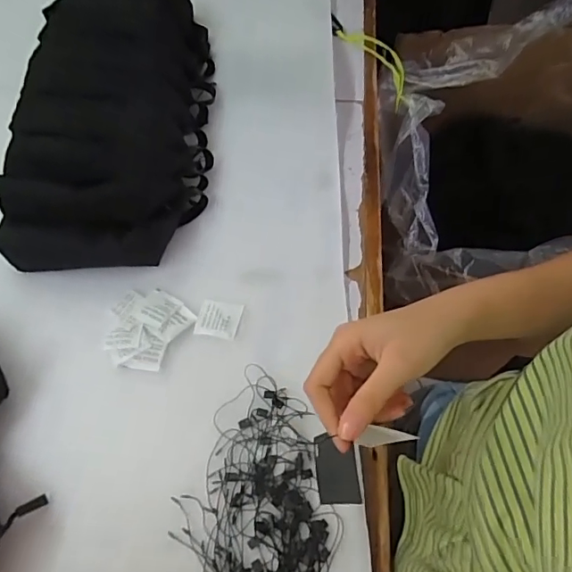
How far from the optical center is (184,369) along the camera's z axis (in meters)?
0.499

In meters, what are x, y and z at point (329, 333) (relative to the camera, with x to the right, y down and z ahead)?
(0.045, 0.047, 0.509)

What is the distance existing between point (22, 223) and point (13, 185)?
1.67 inches

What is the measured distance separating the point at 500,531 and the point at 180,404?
0.289m

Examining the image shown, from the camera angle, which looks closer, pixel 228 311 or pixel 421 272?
pixel 228 311

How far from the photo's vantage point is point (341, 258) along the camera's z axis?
0.555 meters

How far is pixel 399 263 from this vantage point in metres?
0.751

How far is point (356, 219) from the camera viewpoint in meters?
0.583

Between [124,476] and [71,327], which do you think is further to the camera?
[71,327]

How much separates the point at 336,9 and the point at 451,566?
0.789m

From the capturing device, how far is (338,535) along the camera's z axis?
16.60 inches

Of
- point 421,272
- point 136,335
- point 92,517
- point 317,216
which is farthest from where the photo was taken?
point 421,272

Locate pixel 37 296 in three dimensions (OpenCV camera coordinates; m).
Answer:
(-0.262, 0.010, 0.551)

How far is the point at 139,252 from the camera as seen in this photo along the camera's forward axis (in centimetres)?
54.8

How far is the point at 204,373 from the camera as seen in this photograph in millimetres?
497

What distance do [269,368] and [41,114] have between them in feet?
1.220

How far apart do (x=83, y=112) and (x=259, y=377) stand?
35.3cm

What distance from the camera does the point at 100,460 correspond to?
0.467 m

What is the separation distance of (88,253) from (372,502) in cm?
37.5

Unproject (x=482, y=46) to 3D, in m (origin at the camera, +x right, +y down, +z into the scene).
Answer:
(0.396, -0.483, 0.972)

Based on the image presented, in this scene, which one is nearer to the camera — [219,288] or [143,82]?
[219,288]

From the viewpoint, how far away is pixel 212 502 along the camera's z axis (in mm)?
442

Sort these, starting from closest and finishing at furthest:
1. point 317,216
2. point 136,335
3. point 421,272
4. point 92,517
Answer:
point 92,517, point 136,335, point 317,216, point 421,272
